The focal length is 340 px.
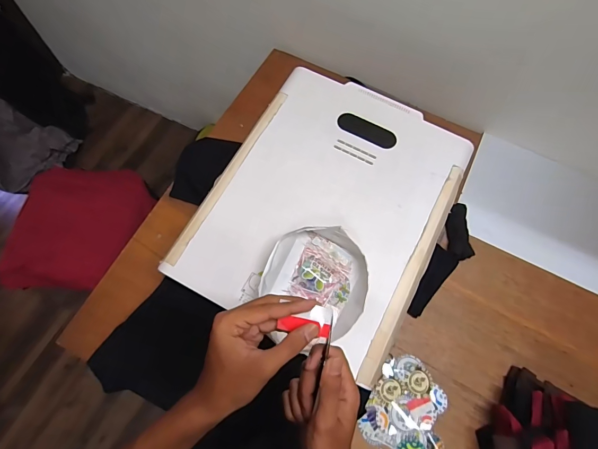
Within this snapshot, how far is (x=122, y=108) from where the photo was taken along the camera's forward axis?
1.846m

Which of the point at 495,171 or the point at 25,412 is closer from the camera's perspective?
the point at 495,171

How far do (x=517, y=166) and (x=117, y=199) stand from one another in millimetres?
1141

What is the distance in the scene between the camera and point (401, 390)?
671 millimetres

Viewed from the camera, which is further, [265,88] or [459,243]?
[265,88]

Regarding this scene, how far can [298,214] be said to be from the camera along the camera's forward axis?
0.615m

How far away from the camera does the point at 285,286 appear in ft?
1.830

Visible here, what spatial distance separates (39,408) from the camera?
1344mm

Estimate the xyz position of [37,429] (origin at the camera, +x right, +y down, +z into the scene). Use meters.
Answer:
(-1.015, 0.794, 1.331)

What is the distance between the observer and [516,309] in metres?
0.728

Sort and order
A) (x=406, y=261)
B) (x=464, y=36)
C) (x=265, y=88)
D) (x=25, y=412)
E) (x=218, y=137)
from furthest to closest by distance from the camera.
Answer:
1. (x=25, y=412)
2. (x=464, y=36)
3. (x=265, y=88)
4. (x=218, y=137)
5. (x=406, y=261)

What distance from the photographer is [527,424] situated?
586mm

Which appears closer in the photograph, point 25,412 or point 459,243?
point 459,243

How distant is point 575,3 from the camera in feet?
2.943

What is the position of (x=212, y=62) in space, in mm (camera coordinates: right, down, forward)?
(-470, -878, 1856)

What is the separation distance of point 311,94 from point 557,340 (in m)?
0.716

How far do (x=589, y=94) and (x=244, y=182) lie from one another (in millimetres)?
973

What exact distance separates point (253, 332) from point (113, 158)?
172.3cm

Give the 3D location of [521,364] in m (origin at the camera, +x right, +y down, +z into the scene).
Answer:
(0.448, 0.282, 0.688)

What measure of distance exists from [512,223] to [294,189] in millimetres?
626

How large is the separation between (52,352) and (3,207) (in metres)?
0.794

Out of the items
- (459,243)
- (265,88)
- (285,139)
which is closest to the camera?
(285,139)

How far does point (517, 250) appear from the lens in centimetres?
87.4
